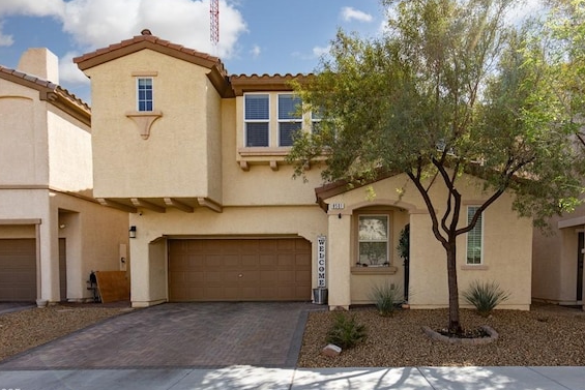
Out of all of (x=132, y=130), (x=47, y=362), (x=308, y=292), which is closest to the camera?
(x=47, y=362)

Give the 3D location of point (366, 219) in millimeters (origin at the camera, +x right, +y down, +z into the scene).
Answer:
(2313, 778, 12068)

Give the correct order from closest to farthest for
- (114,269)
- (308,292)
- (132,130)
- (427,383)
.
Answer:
(427,383), (132,130), (308,292), (114,269)

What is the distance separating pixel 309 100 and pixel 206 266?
755 centimetres

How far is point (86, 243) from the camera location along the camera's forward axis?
14.4 metres

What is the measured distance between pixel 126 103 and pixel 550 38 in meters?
10.0

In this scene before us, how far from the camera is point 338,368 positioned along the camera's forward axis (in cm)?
656

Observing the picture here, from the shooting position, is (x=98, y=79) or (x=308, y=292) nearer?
(x=98, y=79)

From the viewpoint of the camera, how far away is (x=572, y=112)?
5743 millimetres

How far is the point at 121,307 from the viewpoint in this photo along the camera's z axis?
12467mm

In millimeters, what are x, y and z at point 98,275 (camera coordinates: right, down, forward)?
(-6989, 2909, 13932)

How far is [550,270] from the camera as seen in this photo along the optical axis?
12742mm

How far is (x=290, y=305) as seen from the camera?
1215cm

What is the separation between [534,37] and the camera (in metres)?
6.22

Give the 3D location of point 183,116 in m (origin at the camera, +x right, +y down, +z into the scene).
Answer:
(-3.05, -2.21, 10.71)

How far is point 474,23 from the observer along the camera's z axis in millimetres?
7154

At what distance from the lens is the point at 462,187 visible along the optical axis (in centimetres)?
1021

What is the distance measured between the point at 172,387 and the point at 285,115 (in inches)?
327

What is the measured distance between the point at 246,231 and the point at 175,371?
6.37 metres

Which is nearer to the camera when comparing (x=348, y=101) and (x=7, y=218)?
(x=348, y=101)

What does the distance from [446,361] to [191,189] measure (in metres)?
7.48

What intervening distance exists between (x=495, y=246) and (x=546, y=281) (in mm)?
4269
